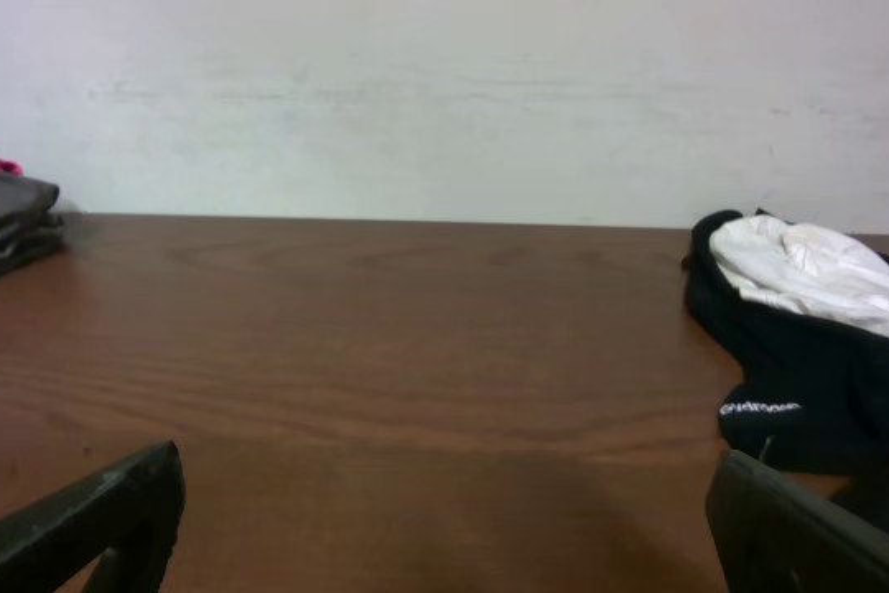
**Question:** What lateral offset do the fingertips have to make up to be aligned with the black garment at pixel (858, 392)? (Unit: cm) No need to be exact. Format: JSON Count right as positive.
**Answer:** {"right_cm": 25}

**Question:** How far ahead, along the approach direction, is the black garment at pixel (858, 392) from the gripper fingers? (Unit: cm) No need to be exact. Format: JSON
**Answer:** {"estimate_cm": 20}

